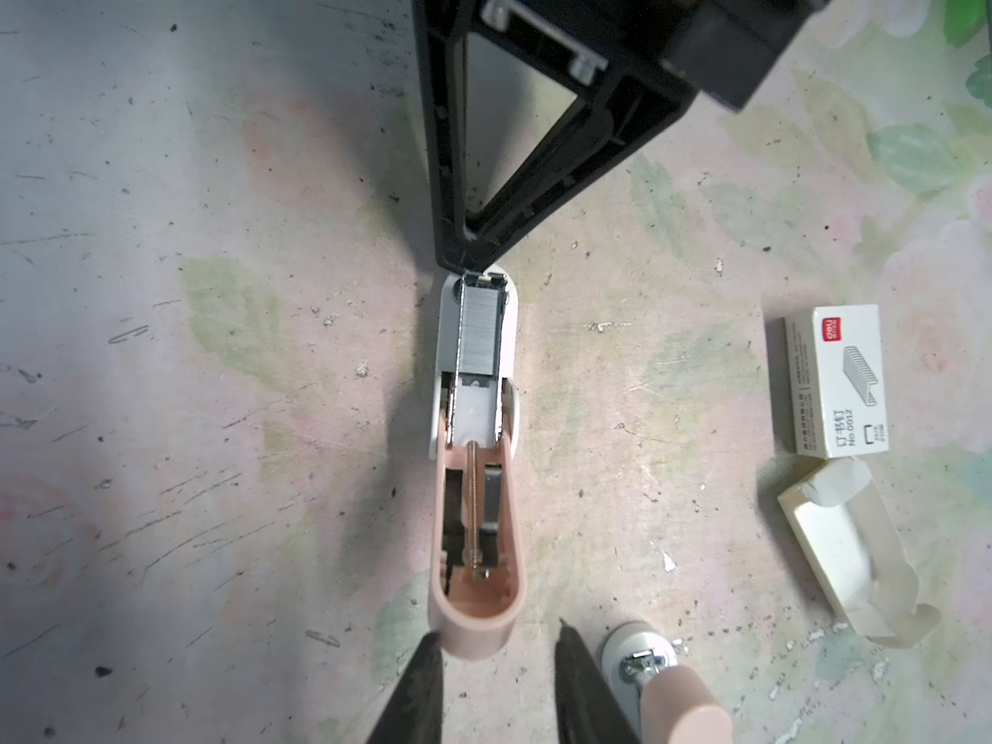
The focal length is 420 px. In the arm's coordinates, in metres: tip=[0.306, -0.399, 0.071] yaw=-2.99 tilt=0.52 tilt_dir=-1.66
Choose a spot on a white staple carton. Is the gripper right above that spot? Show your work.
White staple carton: at (834, 336)
Where the gripper would land: (472, 558)
Offset right in the picture ≈ 0.139 m
Offset up in the picture ≈ 0.077 m
Picture right, in the arm's axes = (cos(yaw), sin(yaw)) = (cos(-2.99), sin(-2.99)) = (-0.989, -0.151)
Picture up, in the arm's axes = (-sin(yaw), cos(yaw)) = (0.151, -0.989)
Move = offset right * picture right + offset up * picture up = 0.139 * (-0.989, -0.151) + 0.077 * (0.151, -0.989) = (-0.126, -0.097) m
Target = tip + move = (0.306, -0.399) + (-0.126, -0.097) = (0.180, -0.496) m
Distance to move = sqrt((-0.126)^2 + (-0.097)^2) = 0.159 m
Lined up (within 0.02 m)? 0.159 >= 0.02, so no
